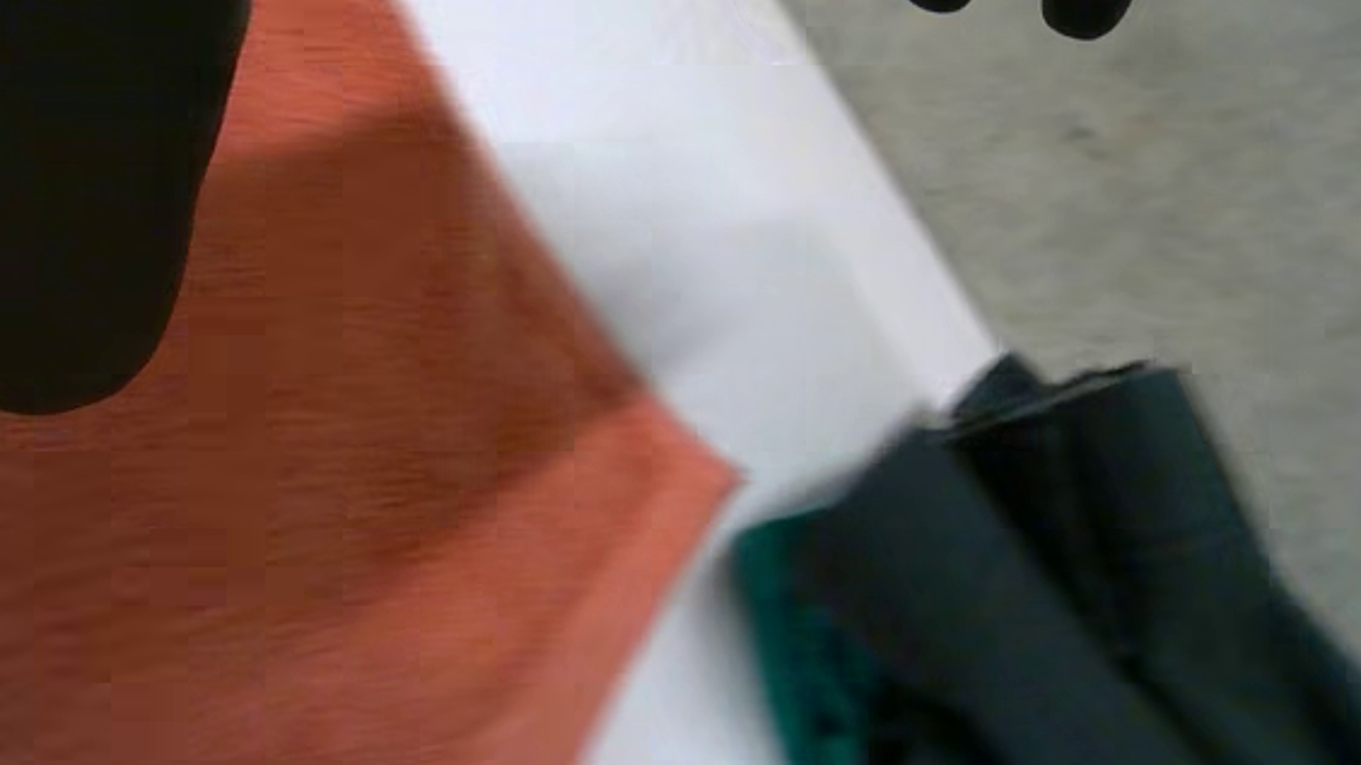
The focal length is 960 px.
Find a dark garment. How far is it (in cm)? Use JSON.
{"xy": [1099, 715], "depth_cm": 18.9}
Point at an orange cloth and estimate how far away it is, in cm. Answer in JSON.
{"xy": [261, 635], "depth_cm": 15.9}
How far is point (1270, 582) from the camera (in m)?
0.20
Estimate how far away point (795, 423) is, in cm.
33.9
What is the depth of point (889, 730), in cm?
21.0
